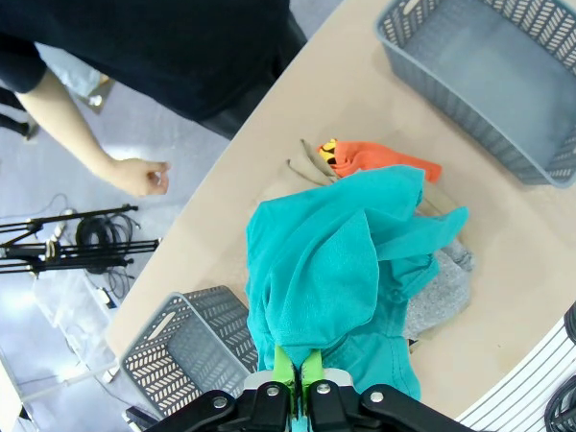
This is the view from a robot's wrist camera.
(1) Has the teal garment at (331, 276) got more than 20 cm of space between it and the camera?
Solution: No.
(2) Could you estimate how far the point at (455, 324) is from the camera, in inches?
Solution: Roughly 18.1 in.
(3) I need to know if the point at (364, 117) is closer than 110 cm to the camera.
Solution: Yes.
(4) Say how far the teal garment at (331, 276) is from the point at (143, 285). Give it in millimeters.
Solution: Roughly 611 mm.
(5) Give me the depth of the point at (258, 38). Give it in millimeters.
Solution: Roughly 555 mm.
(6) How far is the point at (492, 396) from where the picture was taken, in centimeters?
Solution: Roughly 55.8 cm.
